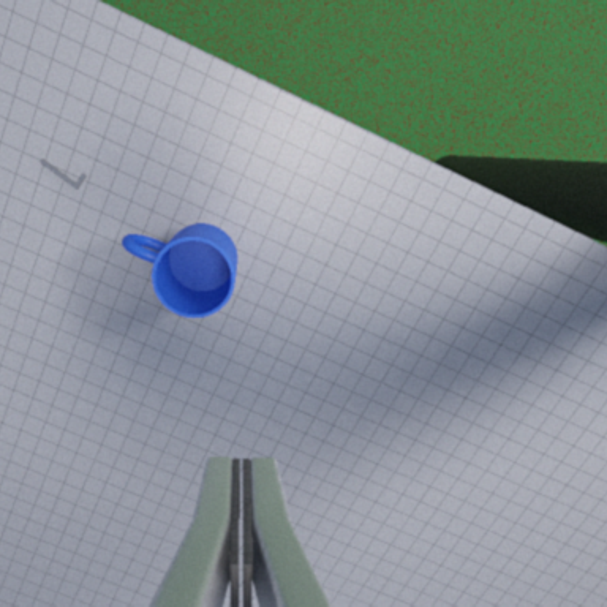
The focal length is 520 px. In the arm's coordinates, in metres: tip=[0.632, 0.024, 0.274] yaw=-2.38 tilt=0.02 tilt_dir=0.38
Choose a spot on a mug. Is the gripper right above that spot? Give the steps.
Mug: pixel (190, 267)
Going straight down, the gripper lands at: (248, 249)
Gap right in the picture ≈ -0.057 m
Gap up in the picture ≈ -0.018 m
Picture right, in the arm's axes = (cos(yaw), sin(yaw)) = (cos(-2.38), sin(-2.38)) = (-0.724, -0.690)
Picture up, in the arm's axes = (-sin(yaw), cos(yaw)) = (0.690, -0.724)
Move = gap right · picture right + gap up · picture up = -0.057 · (-0.724, -0.690) + (-0.018) · (0.690, -0.724) = (0.029, 0.052) m
Target = tip + move = (0.632, 0.024) + (0.029, 0.052) = (0.661, 0.076) m
Length of the move = √(0.029² + 0.052²) = 0.060 m
Lined up (within 0.02 m)? 0.060 ≥ 0.02, so no
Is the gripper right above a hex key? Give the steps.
Hex key: pixel (62, 176)
Going straight down, the gripper lands at: (248, 249)
Gap right in the picture ≈ -0.175 m
Gap up in the picture ≈ 0.070 m
Picture right, in the arm's axes = (cos(yaw), sin(yaw)) = (cos(-2.38), sin(-2.38)) = (-0.724, -0.690)
Picture up, in the arm's axes = (-sin(yaw), cos(yaw)) = (0.690, -0.724)
Move = gap right · picture right + gap up · picture up = -0.175 · (-0.724, -0.690) + 0.070 · (0.690, -0.724) = (0.175, 0.070) m
Target = tip + move = (0.632, 0.024) + (0.175, 0.070) = (0.807, 0.094) m
Length of the move = √(0.175² + 0.070²) = 0.188 m
Lined up (within 0.02 m)? 0.188 ≥ 0.02, so no
